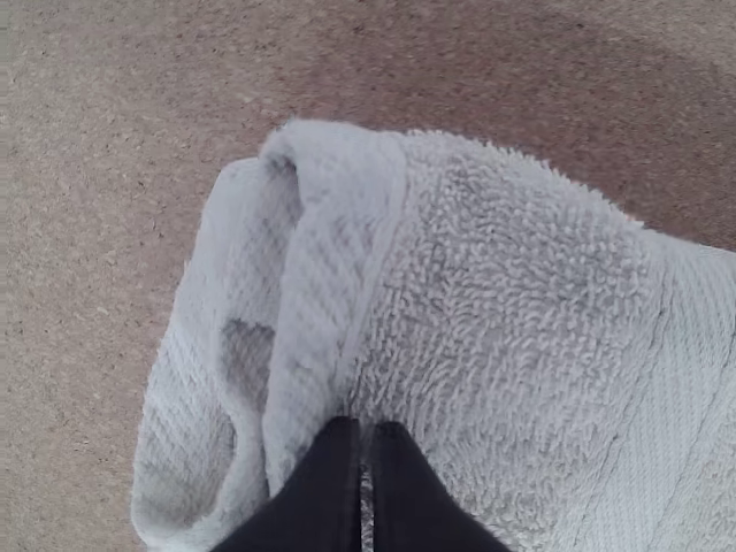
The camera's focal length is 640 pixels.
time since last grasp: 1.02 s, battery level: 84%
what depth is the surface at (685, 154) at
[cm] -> 13.9
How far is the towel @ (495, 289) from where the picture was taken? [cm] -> 11.6
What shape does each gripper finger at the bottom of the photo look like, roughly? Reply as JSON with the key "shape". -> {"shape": "triangle"}
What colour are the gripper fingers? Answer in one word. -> Black
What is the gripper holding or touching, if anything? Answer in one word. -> Towel
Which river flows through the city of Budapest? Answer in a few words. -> The Danube
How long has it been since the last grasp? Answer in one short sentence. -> It has been 1.02 s since the last grasp.
